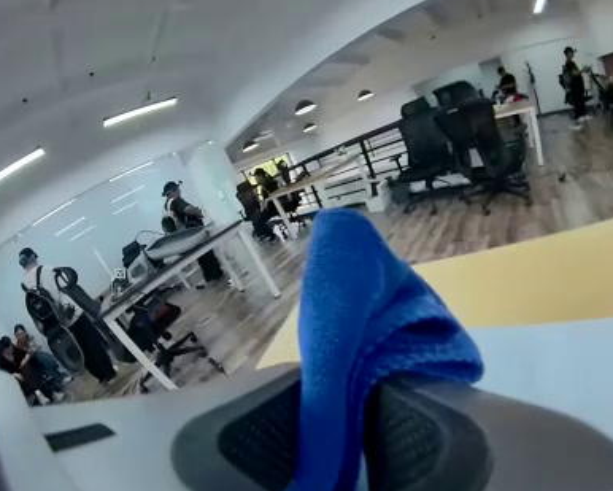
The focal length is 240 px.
Operator: Is the spot at pixel <281, 172> at a shallower depth than the spot at pixel <224, 332>?
Robot: No.
Operator: distance camera the spot at pixel <150, 77>
Robot: 3.33 meters.
Operator: Can you see whether the spot at pixel <312, 64> or the spot at pixel <131, 226> is farther from the camera?
Robot: The spot at pixel <131, 226>.
